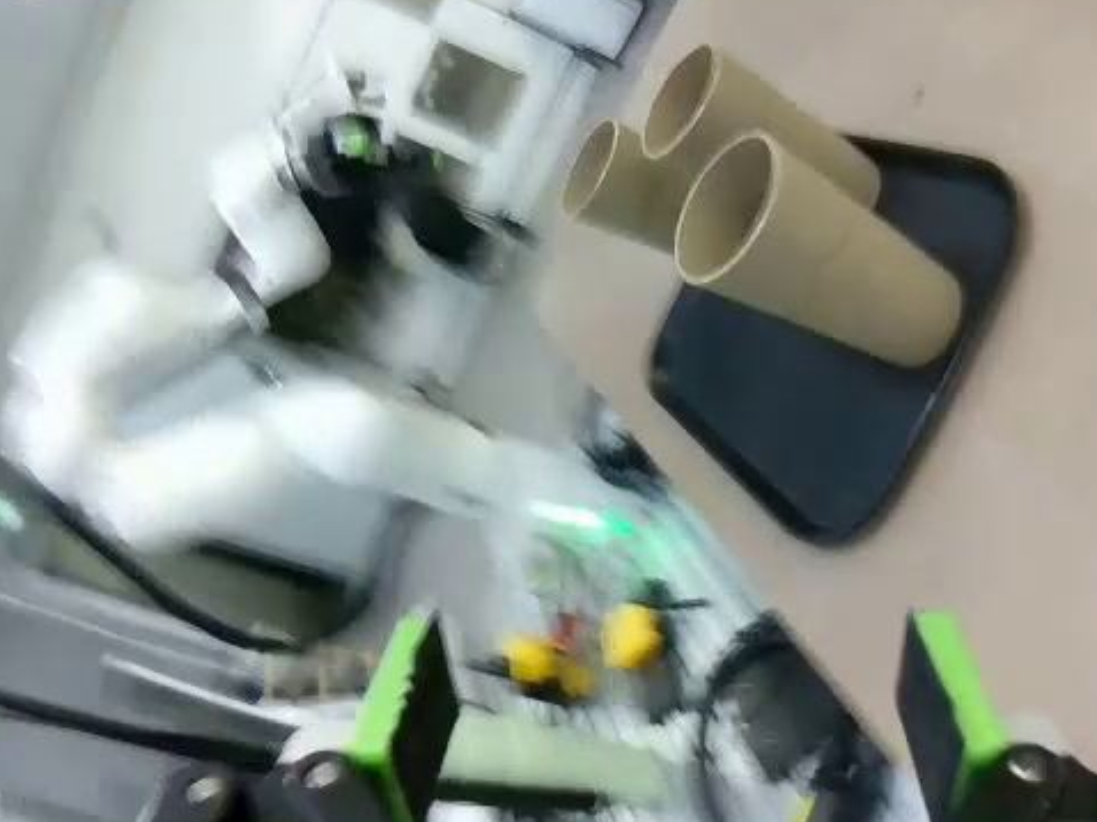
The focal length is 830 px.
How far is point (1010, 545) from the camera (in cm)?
39.1
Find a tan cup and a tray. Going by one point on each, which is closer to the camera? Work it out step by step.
Tan cup: at (769, 235), depth ≈ 38.6 cm
Tray: at (820, 425), depth ≈ 54.3 cm
Compare the depths: 38.6 < 54.3
Closer to the camera: tan cup
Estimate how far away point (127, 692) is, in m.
2.791
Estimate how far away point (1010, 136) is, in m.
0.471
